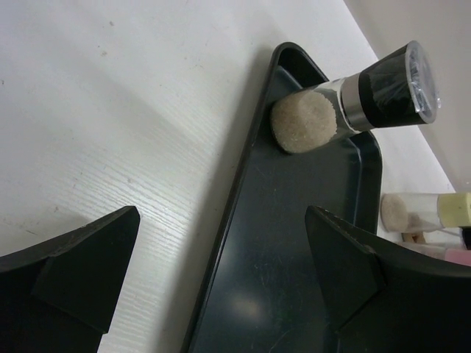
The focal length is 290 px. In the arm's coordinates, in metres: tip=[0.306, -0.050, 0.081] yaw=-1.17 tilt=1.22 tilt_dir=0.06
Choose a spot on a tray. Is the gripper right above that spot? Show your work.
Tray: at (260, 303)
Spot straight below the gripper: (157, 220)
Error right in the picture ≈ 0.104 m
Error up in the picture ≈ -0.069 m
Picture right, in the arm's axes = (cos(yaw), sin(yaw)) = (cos(-1.17), sin(-1.17)) = (0.390, -0.921)
Picture up, in the arm's axes = (-sin(yaw), cos(yaw)) = (0.921, 0.390)
Move = error right × picture right + error up × picture up = 0.104 × (0.390, -0.921) + (-0.069) × (0.921, 0.390) = (-0.023, -0.123) m
New position = tip + move = (0.306, -0.050) + (-0.023, -0.123) = (0.283, -0.173) m
Length of the move = √((-0.023)² + (-0.123)²) = 0.125 m
Lined up (within 0.02 m)? 0.125 ≥ 0.02, so no
